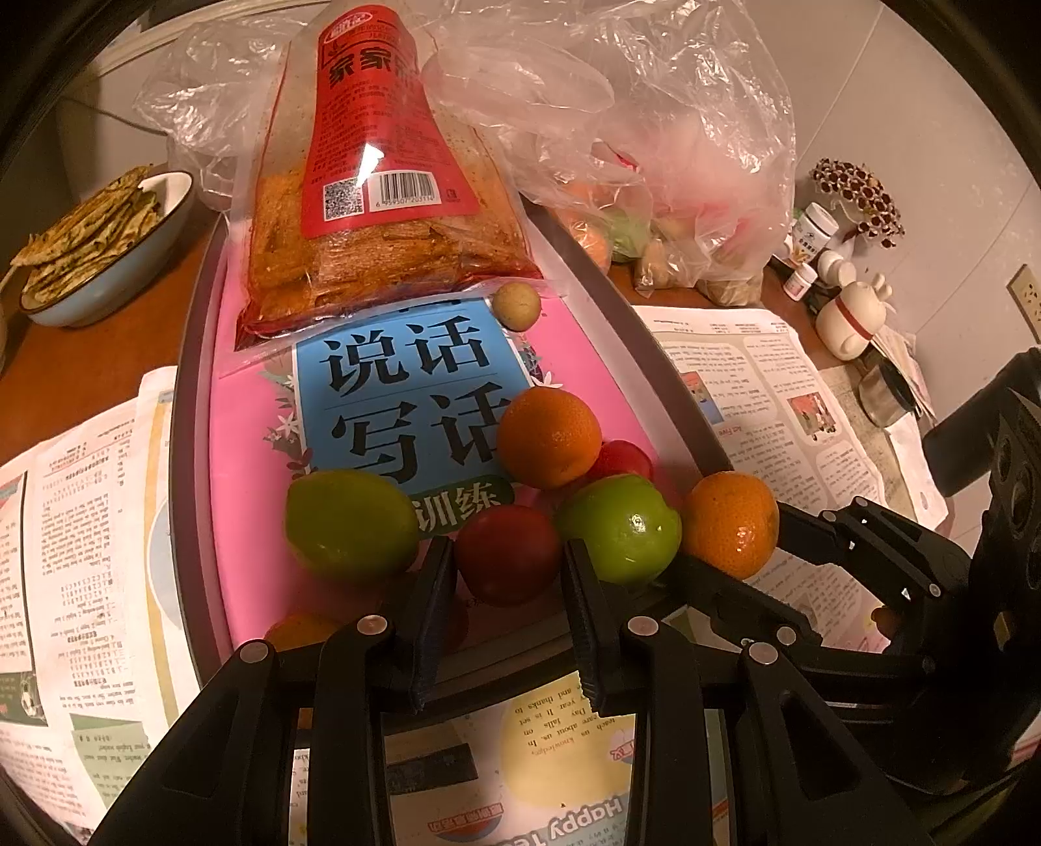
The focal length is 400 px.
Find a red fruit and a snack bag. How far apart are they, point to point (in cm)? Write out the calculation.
Red fruit: pixel (507, 547), depth ≈ 10.7 cm
Snack bag: pixel (381, 201), depth ≈ 16.2 cm
Offset in the image plane ≈ 15.9 cm
Depth offset = 16.2 − 10.7 = 5.5 cm
Total distance = √(offset in the image plane² + depth offset²) = √(15.9² + 5.5²) = 16.8 cm
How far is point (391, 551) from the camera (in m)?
0.115
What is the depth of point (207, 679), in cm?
8.2
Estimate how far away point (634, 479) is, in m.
0.131
